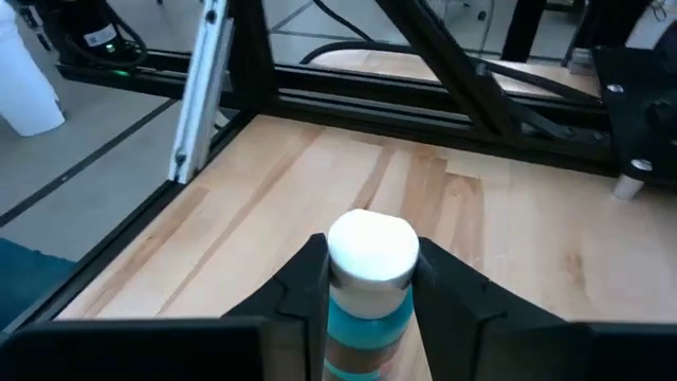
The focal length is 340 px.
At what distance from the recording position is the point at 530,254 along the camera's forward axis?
21.1 cm

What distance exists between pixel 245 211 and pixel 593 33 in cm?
53.8

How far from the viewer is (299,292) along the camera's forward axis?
0.068m

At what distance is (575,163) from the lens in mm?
258

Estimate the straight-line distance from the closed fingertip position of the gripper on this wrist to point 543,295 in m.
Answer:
0.138

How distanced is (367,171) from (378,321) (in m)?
0.185

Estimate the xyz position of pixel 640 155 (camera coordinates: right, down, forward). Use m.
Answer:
(0.201, -0.025, 0.227)

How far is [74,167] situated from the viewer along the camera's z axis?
1760 millimetres

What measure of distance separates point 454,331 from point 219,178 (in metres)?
0.253

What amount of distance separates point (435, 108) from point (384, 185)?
97 millimetres

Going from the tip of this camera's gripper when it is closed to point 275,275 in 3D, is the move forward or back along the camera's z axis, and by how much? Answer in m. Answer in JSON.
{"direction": "back", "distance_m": 0.032}

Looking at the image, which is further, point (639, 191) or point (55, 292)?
point (639, 191)

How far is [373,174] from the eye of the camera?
0.277 meters

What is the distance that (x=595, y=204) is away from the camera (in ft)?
0.775

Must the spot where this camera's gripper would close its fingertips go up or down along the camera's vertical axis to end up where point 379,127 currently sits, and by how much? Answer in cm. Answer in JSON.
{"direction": "up", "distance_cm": 7.6}

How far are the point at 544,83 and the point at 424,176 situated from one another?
0.182 m

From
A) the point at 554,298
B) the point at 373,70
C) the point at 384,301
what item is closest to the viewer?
the point at 384,301

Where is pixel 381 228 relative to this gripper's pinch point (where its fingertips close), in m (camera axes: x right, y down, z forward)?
(0.002, -0.008, -0.009)

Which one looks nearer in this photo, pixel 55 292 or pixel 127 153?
pixel 55 292

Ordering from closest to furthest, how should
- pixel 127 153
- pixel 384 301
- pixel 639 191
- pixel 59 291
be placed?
pixel 384 301 → pixel 59 291 → pixel 639 191 → pixel 127 153

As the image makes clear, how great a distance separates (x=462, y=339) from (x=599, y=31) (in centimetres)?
58.8

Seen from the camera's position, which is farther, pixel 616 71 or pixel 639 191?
pixel 616 71

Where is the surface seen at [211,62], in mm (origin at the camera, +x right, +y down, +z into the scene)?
(-100, -101, 267)

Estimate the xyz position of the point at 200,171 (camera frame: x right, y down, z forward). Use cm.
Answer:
(-11.8, -1.7, 29.2)

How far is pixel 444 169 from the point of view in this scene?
275 mm

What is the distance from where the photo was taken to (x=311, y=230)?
24.0cm

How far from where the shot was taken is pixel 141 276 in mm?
220
